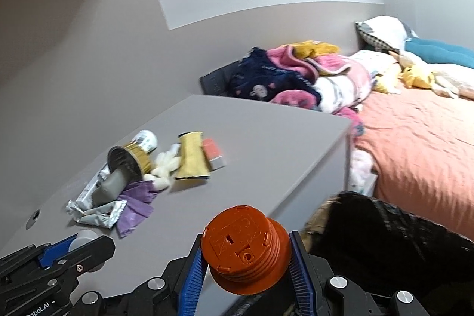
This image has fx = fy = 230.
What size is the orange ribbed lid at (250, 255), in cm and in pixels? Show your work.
True size ≈ 4.4 cm
Endpoints: (227, 208), (267, 289)
Size in the image = √((267 - 227)² + (289 - 208)²) = 90 px
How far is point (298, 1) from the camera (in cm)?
80.6
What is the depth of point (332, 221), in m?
0.381
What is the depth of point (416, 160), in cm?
61.5
